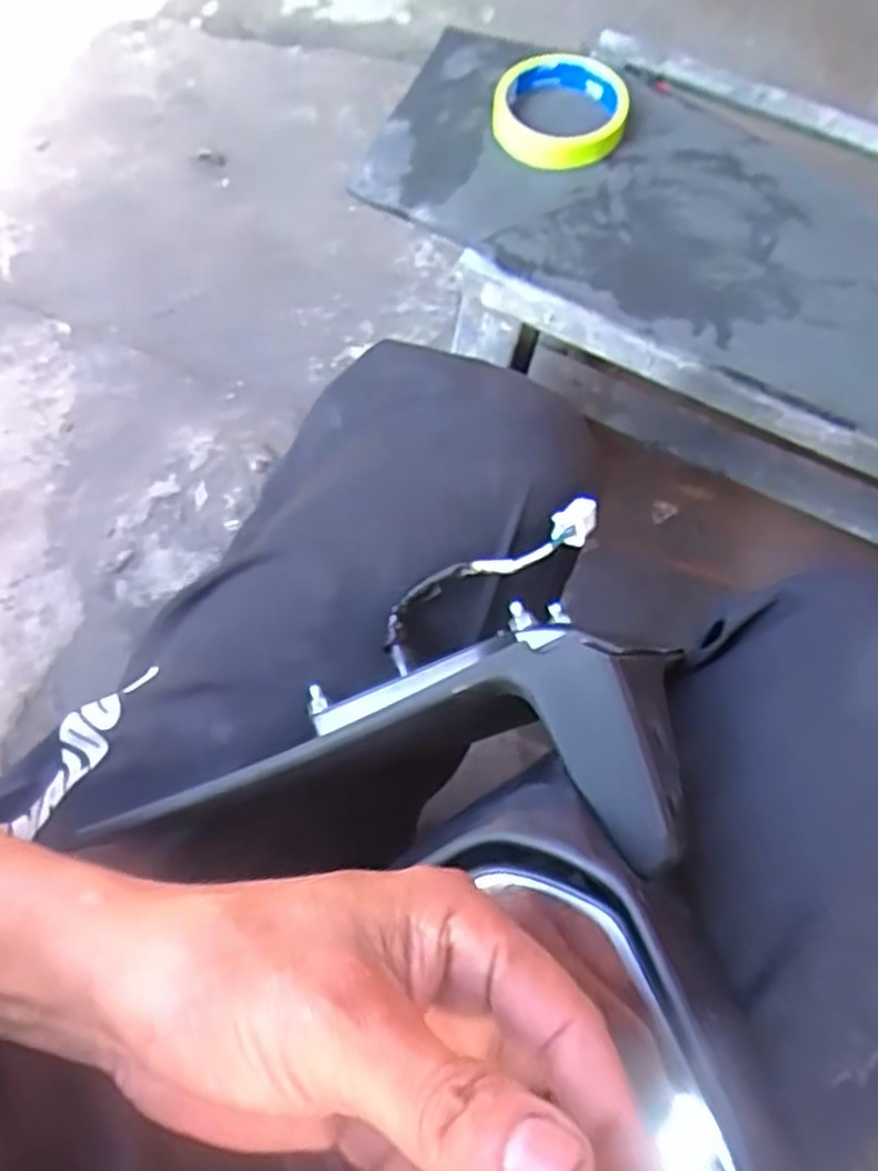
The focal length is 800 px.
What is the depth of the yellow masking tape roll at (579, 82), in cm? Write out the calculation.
Endpoints: (491, 111), (630, 111)
True size ≈ 9.6 cm
Size in the image = 630 - 491 = 139 px
Distance = focal length · true size / size in the image = 800 · 9.6 / 139 = 55.3 cm
